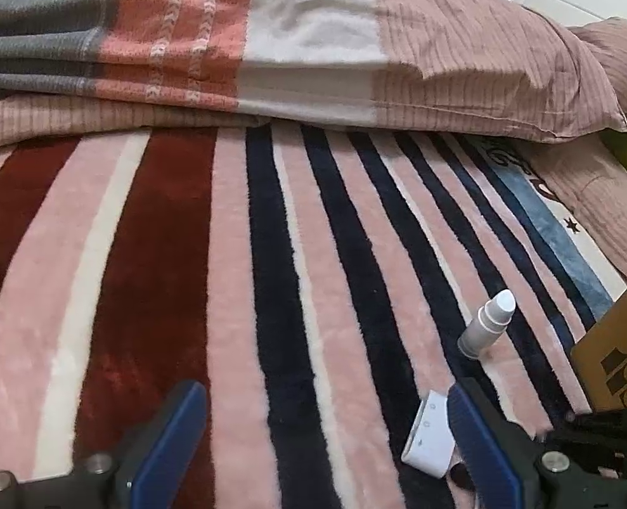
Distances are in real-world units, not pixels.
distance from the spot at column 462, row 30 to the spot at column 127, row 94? around 17.3 inches
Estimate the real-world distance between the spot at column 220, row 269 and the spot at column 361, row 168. around 9.2 inches
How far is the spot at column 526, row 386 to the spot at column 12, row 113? around 21.5 inches
